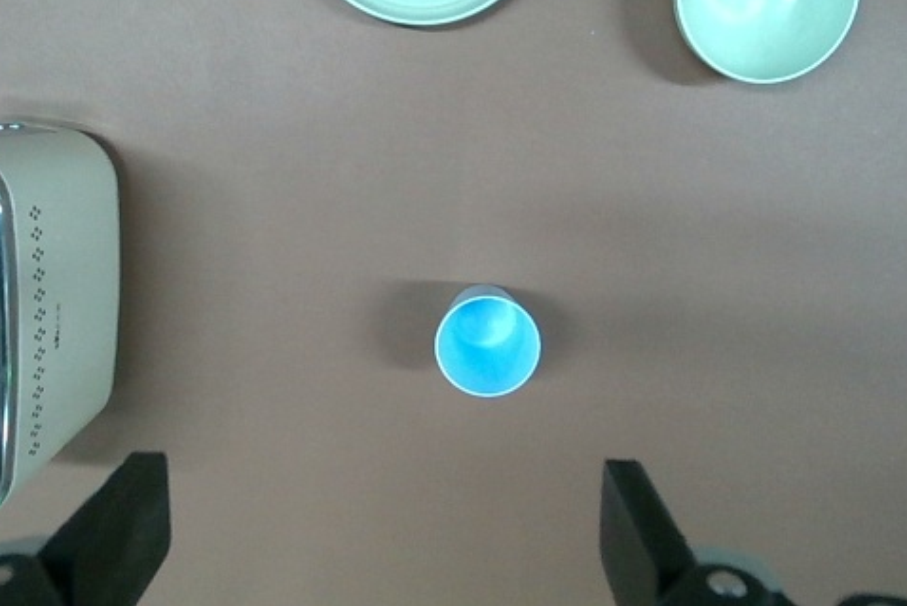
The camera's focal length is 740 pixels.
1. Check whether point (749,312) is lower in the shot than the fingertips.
No
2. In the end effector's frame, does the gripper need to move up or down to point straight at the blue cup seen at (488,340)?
Down
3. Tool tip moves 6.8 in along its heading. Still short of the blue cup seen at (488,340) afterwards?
Yes
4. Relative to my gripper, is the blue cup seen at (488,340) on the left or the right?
Right
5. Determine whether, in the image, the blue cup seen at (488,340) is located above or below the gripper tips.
Above
